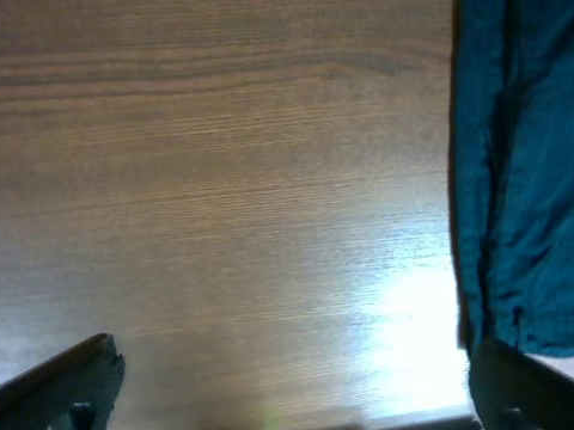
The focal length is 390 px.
In the end effector's frame, what displacement reaches the navy garment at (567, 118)? -> Right 19.3 cm, up 1.9 cm, forward 20.7 cm.
